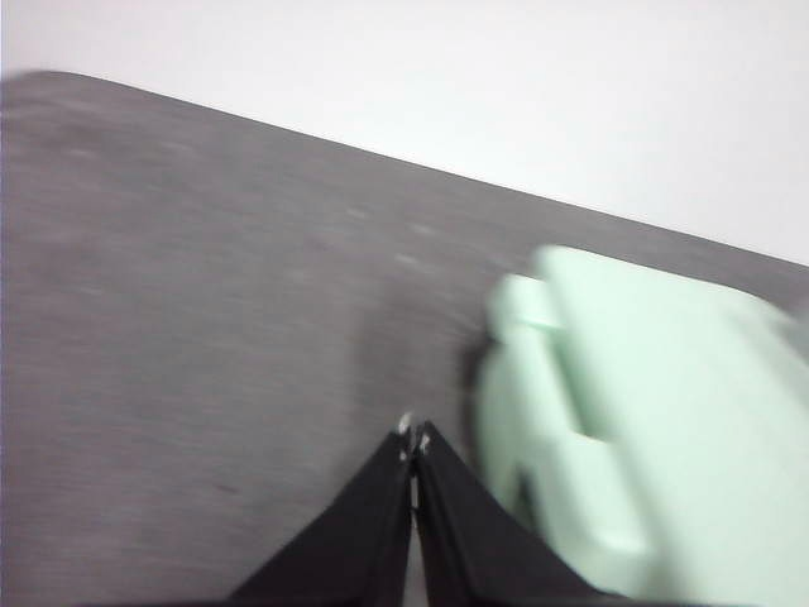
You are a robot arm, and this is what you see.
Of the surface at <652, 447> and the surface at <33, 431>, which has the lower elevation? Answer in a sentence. The one that's lower is the surface at <33, 431>.
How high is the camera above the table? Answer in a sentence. The camera is 21.3 cm above the table.
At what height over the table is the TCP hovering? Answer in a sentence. The fingertips are 12.7 cm off the table.
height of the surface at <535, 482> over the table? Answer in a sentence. Relative to the table, the height of the surface at <535, 482> is 5.9 cm.
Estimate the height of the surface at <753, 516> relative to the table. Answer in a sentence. Relative to the table, the height of the surface at <753, 516> is 8.8 cm.
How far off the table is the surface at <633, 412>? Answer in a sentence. The surface at <633, 412> is 8.7 cm above the table.
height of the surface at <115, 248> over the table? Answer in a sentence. The surface at <115, 248> is 0.0 cm above the table.
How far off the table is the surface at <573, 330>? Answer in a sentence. Measured up from the table, the surface at <573, 330> is at 8.3 cm.
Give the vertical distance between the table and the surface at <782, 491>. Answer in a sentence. The surface at <782, 491> is 8.8 cm above the table.
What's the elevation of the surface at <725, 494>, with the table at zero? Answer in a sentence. Relative to the table, the height of the surface at <725, 494> is 8.8 cm.
